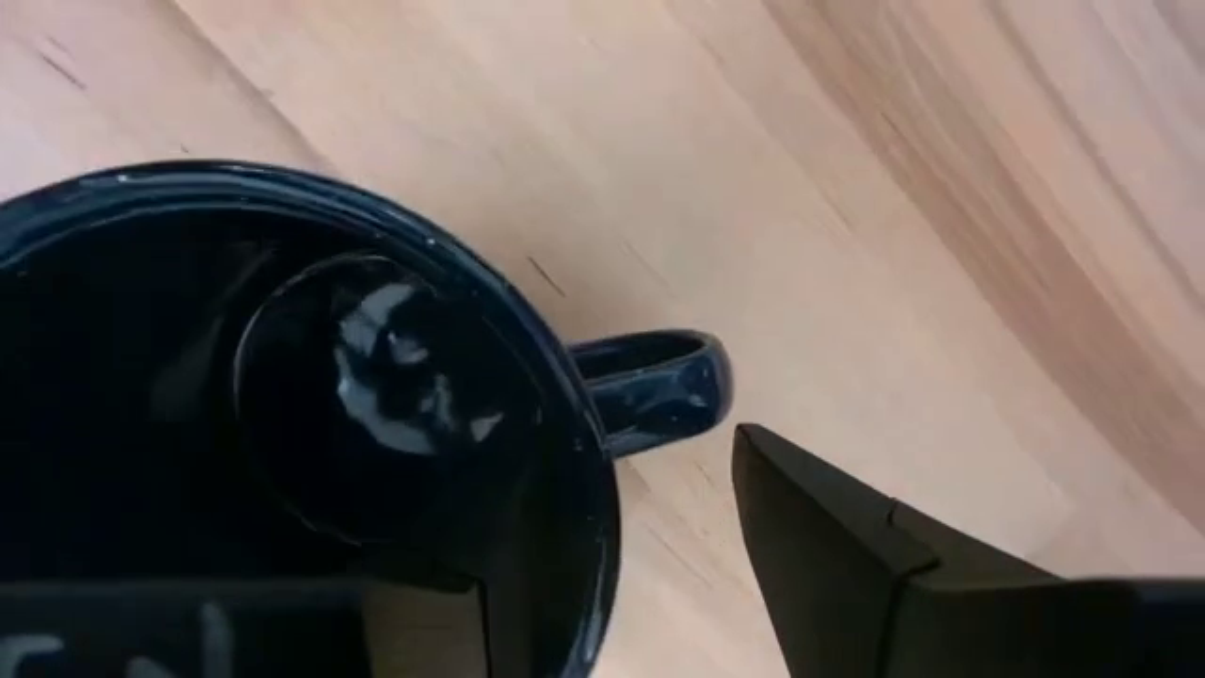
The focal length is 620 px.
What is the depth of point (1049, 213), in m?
0.18
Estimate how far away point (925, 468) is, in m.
0.19
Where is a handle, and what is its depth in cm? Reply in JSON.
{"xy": [650, 377], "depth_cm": 11.0}
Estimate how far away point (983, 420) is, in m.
0.19
